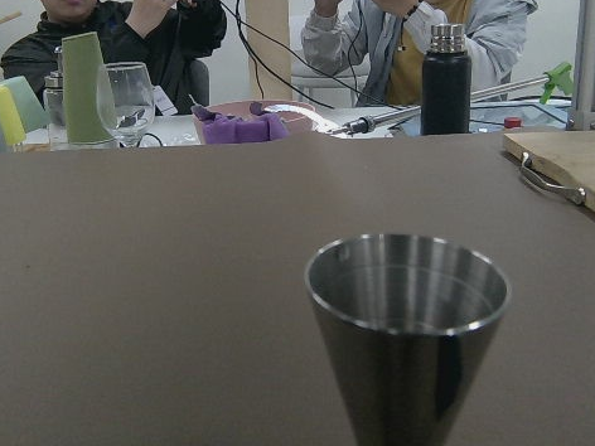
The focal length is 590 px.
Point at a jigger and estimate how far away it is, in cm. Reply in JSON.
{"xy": [410, 308], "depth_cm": 15.5}
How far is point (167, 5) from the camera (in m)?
1.42
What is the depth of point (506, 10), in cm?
144.6
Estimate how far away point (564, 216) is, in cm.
46.4
